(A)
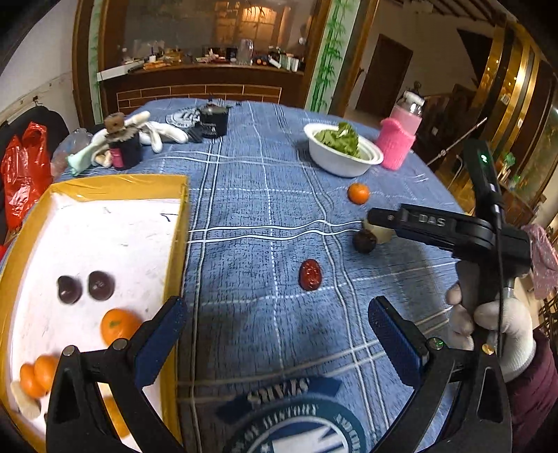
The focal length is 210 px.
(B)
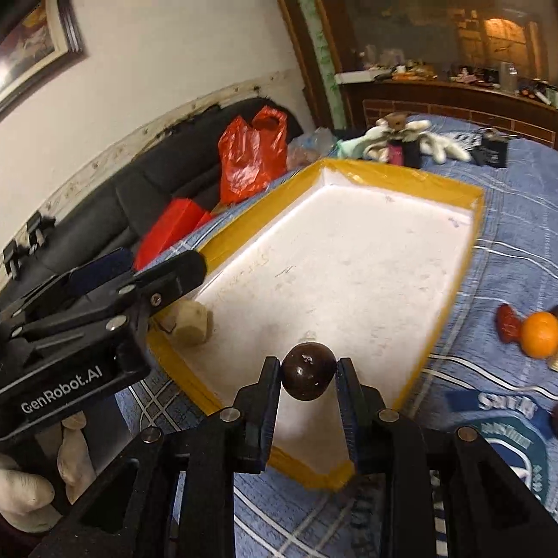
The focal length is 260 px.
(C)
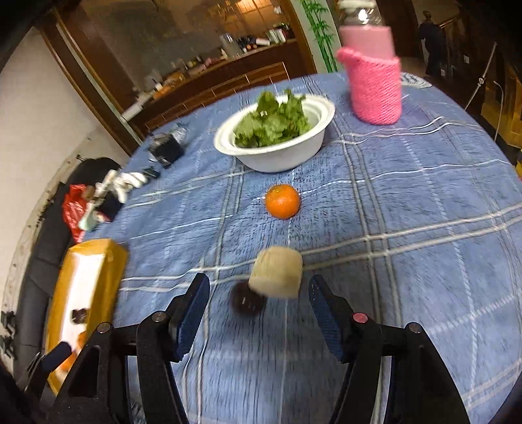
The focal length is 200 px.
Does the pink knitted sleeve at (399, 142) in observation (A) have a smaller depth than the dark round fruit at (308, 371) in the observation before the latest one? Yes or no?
No.
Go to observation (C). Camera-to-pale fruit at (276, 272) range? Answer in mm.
Approx. 135 mm.
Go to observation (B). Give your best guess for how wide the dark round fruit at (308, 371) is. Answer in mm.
Approx. 24 mm.
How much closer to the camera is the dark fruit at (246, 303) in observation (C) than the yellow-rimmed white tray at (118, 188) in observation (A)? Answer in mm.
62 mm.
